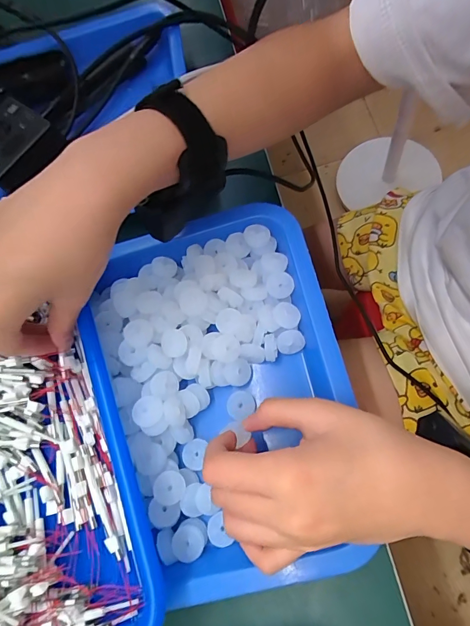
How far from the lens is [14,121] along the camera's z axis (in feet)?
1.224

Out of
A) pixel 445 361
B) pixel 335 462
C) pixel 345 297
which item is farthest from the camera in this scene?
pixel 345 297

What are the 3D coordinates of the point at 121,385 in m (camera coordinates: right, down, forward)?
(-0.082, 0.053, 0.286)

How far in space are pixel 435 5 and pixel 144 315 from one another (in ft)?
0.913

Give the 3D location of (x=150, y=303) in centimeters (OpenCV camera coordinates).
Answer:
(-6.6, -0.8, 30.3)

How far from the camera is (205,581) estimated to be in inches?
9.34

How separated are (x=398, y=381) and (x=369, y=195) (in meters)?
1.072

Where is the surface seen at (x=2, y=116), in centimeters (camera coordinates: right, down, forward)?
(-22.2, -18.9, 37.7)

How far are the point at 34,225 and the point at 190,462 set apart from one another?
18.7 cm

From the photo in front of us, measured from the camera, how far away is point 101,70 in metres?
0.415

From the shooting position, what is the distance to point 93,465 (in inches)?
10.06

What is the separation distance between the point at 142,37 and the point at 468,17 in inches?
12.72

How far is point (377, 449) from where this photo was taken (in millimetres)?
204

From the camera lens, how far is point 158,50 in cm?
43.0

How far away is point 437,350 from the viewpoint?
1.410 feet

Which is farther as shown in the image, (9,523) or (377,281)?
(377,281)

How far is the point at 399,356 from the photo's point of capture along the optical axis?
437 millimetres

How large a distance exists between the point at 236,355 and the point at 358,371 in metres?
0.219

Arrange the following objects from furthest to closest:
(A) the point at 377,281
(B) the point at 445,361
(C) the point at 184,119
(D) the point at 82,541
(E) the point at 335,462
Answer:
(A) the point at 377,281 > (B) the point at 445,361 > (D) the point at 82,541 > (C) the point at 184,119 > (E) the point at 335,462

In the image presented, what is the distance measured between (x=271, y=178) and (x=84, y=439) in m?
0.260

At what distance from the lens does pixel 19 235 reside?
20.1 cm

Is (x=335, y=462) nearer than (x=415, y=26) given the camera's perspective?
Yes

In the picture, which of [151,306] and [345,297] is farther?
[345,297]
